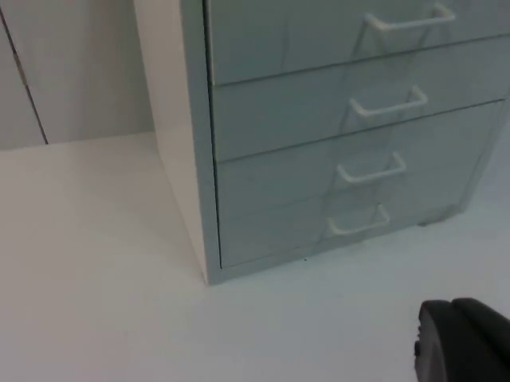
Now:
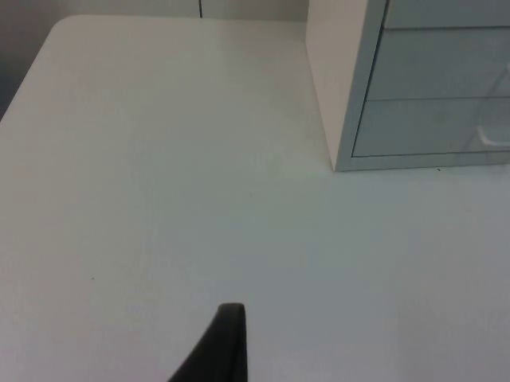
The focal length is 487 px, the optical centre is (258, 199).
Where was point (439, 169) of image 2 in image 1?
[305, 258]
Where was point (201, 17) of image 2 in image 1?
[46, 144]
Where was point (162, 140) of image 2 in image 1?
[20, 293]
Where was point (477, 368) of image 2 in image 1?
out of view
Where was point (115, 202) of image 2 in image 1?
out of view
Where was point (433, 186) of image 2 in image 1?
[303, 278]
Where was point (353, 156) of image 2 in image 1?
[222, 267]
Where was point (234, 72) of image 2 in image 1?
[91, 197]
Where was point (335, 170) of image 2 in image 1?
[209, 284]
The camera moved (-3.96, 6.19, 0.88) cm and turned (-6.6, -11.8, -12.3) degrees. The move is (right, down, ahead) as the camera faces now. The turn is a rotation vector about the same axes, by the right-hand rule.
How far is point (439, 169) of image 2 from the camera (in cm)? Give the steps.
Same point in image 1: (305, 258)
Lens distortion: small
With the camera's turn undone = (305, 258) rotated by (6.6, 11.8, 12.3) degrees = (400, 223)
Disparity in y = 223 - 169 = 54 px
Pixels from centre = 223 - 199 = 24 px
Depth = (focal length * move down - pixels from centre * move ahead) / disparity = (487 * 6.19 - 24 * 0.88) / 54 = (3014.53 - 21.12) / 54 = 2993.41 / 54 = 55.4 cm
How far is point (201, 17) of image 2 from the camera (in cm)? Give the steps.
Same point in image 1: (46, 144)
Lens distortion: small
With the camera's turn undone = (46, 144) rotated by (6.6, 11.8, 12.3) degrees = (174, 59)
Disparity in y = 59 - 17 = 42 px
Pixels from centre = 59 - 199 = -140 px
Depth = (focal length * move down - pixels from centre * move ahead) / disparity = (487 * 6.19 - (-140) * 0.88) / 42 = (3014.53 - (-123.2)) / 42 = 3137.73 / 42 = 74.7 cm
